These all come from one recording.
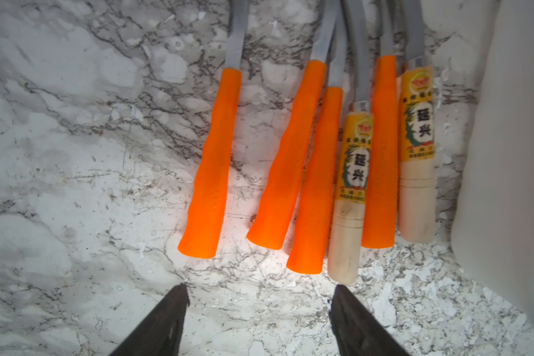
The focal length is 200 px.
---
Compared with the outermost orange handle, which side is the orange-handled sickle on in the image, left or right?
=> right
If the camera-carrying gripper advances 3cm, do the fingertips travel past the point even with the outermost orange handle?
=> no
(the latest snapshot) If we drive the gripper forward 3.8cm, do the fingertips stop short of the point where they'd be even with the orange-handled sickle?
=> yes
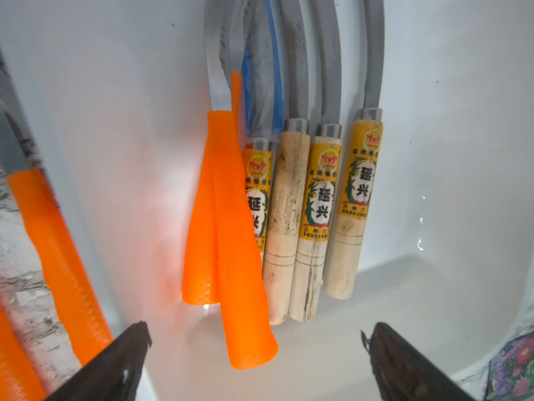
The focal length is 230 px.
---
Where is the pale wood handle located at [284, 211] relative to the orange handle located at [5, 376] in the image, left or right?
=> right
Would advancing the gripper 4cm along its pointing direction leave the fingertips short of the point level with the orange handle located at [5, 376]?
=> no
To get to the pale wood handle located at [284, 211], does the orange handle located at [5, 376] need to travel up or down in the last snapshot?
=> up
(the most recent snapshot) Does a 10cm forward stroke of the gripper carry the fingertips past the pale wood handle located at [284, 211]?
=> yes
